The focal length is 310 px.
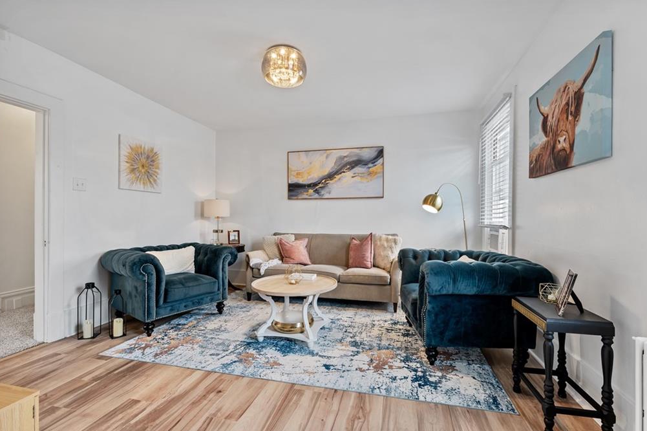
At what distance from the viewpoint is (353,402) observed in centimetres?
188

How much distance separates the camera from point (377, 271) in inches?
153

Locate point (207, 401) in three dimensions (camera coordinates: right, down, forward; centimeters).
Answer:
(-71, 114, 190)

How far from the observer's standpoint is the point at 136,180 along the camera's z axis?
3673 mm

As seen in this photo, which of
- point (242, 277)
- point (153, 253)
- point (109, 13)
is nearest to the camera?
point (109, 13)

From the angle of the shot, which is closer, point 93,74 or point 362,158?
point 93,74

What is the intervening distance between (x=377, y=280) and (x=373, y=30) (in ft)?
8.56

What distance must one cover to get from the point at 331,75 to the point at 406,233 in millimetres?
2434

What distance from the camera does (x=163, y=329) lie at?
3.09 m

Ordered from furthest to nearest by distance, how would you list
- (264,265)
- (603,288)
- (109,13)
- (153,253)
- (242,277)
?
(242,277)
(264,265)
(153,253)
(109,13)
(603,288)

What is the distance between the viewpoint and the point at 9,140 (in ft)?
12.5

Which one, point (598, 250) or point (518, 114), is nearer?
point (598, 250)

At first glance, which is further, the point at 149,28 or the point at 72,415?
the point at 149,28

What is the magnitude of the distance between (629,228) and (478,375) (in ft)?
4.38

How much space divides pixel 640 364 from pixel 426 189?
3373 mm

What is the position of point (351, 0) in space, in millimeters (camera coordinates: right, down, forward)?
(186, -1440, 2083)

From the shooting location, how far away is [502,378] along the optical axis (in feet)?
7.12

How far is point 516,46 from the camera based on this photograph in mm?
2622

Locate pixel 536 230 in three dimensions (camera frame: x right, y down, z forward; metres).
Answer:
(1.69, 0.12, 2.44)

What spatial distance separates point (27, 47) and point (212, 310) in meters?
2.97

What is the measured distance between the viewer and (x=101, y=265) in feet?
10.6

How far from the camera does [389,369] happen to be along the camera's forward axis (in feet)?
7.44

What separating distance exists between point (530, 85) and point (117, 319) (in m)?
4.21
